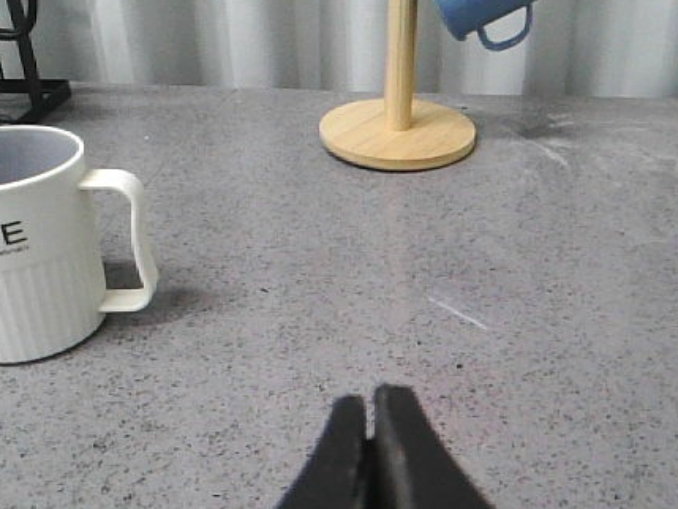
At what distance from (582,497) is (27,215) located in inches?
10.40

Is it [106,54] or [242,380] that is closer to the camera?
[242,380]

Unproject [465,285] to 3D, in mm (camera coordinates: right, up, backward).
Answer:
(72, -18, -440)

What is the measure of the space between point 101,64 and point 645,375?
624 mm

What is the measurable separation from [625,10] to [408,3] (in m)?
0.272

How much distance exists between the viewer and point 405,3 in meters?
0.557

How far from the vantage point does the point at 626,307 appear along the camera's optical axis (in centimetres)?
41.7

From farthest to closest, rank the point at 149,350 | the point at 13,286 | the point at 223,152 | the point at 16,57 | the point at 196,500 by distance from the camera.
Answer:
the point at 16,57 → the point at 223,152 → the point at 149,350 → the point at 13,286 → the point at 196,500

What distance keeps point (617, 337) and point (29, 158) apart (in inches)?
12.35

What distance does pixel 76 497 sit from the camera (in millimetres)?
315

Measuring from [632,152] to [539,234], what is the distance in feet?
0.541

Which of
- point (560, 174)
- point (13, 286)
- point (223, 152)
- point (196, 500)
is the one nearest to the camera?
point (196, 500)

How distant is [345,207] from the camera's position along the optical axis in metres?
0.530

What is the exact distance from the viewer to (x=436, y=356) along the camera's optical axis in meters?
0.385

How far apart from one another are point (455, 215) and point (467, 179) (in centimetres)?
6.0

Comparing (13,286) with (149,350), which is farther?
(149,350)

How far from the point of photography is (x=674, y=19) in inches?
27.67

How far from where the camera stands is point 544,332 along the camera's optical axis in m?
0.399

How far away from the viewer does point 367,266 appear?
0.463 m

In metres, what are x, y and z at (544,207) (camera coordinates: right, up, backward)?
(0.139, 0.032, -0.523)

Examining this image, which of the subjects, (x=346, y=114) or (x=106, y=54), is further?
(x=106, y=54)

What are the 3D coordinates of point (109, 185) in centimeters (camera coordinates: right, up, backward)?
(-10.8, 3.3, -37.3)

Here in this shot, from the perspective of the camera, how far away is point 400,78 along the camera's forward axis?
1.946 ft
